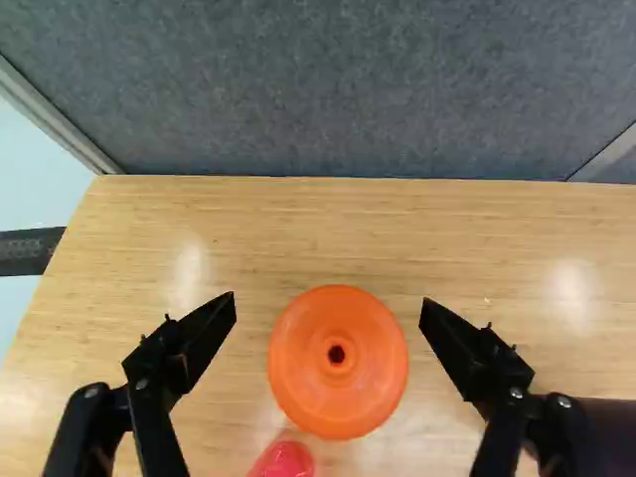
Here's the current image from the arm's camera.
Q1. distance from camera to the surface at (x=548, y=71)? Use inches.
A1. The range from the camera to the surface at (x=548, y=71) is 10.4 inches.

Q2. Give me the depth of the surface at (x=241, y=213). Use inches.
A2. The surface at (x=241, y=213) sits 15.2 inches from the camera.

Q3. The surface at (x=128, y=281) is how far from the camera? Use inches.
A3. The distance from the camera to the surface at (x=128, y=281) is 13.6 inches.

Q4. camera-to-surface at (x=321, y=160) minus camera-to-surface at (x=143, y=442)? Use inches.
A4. Relative to the camera, the surface at (x=321, y=160) is deeper than the surface at (x=143, y=442) by 12.8 inches.

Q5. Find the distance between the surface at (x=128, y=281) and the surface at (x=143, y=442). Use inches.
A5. From the surface at (x=128, y=281) to the surface at (x=143, y=442) it is 13.7 inches.

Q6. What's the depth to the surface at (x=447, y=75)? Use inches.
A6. Along the camera's viewing axis, the surface at (x=447, y=75) is 10.9 inches out.

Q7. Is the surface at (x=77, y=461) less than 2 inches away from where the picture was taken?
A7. No

